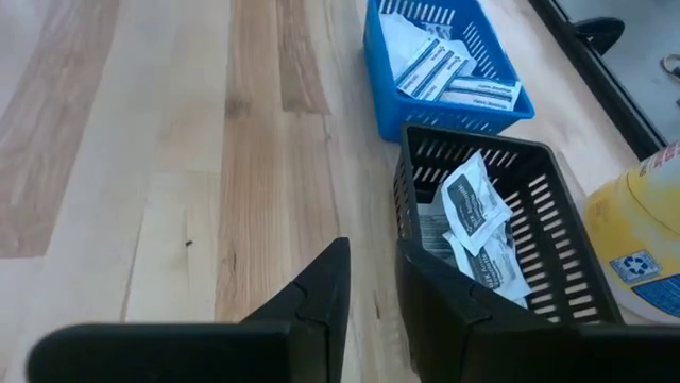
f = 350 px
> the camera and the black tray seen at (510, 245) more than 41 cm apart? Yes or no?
No.
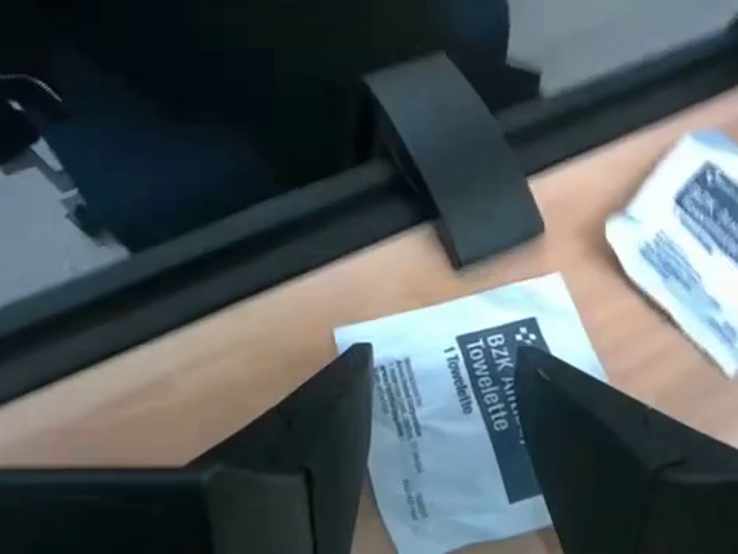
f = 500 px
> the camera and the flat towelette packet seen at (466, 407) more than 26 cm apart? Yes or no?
No.
